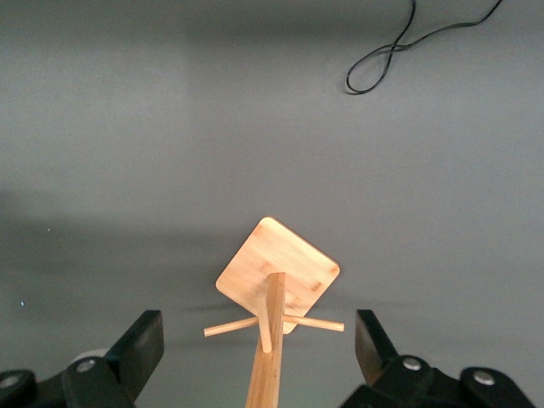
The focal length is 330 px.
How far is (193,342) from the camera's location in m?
0.613

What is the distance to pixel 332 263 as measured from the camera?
1.838 feet

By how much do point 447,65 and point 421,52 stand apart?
0.149 feet

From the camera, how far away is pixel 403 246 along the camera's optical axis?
558 mm

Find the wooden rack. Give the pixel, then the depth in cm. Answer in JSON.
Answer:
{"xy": [276, 272], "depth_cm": 56.5}

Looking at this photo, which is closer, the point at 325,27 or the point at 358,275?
the point at 325,27

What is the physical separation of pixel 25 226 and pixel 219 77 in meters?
0.439

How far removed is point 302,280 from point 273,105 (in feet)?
0.971

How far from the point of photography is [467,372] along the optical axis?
0.103 m

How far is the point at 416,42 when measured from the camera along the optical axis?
0.498 metres

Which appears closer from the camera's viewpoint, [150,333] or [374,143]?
[150,333]

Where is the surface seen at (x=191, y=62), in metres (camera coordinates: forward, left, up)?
(0.518, 0.131, 0.226)

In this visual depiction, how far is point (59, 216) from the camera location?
0.578 m

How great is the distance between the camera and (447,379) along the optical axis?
4.15 inches

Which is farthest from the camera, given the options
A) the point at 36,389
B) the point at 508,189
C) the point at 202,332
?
the point at 202,332

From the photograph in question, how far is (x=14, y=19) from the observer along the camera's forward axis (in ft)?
1.703

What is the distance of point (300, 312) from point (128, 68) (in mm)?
498

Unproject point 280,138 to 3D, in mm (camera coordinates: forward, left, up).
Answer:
(534, -11, 109)
